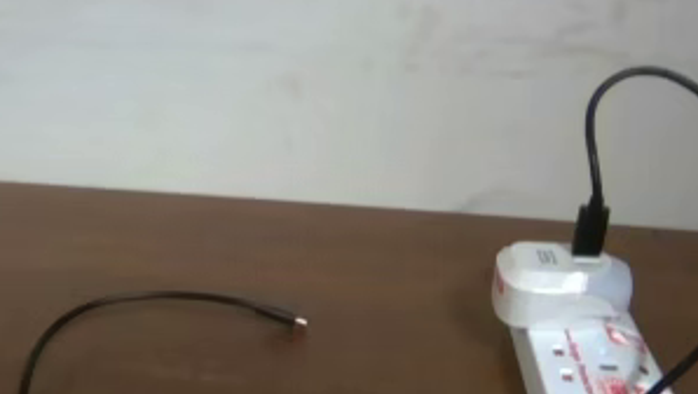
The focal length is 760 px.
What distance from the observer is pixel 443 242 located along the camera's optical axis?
1.943ft

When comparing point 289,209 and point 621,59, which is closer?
point 621,59

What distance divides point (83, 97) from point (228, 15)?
0.144 meters

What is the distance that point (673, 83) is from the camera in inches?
23.34

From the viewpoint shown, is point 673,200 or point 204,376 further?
point 673,200

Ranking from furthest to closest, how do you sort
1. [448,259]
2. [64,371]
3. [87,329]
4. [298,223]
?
[298,223] > [448,259] > [87,329] > [64,371]

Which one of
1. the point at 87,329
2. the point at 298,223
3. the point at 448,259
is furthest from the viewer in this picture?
the point at 298,223

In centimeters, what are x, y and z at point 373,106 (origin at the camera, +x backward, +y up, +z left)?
(-61.8, 7.0, -1.7)

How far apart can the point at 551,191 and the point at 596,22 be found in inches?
5.14

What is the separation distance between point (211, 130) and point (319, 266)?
166mm

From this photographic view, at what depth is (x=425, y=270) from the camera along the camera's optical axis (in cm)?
55.0

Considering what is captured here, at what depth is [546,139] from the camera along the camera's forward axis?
0.618 m

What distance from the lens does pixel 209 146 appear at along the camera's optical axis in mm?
638

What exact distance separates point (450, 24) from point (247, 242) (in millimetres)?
221

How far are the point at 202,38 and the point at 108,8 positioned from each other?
7.9 cm

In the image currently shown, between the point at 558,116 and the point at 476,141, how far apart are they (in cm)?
6.2

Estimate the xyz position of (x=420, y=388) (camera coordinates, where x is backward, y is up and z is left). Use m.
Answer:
(-0.421, -0.106, -0.039)

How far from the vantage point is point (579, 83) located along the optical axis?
0.599 metres

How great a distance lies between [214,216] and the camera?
2.012 ft

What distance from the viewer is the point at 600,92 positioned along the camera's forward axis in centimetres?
55.5

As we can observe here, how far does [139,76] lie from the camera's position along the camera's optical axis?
61.9cm

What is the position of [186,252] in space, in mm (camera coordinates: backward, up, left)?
(-557, -41, 122)

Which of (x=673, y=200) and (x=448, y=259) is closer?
(x=448, y=259)
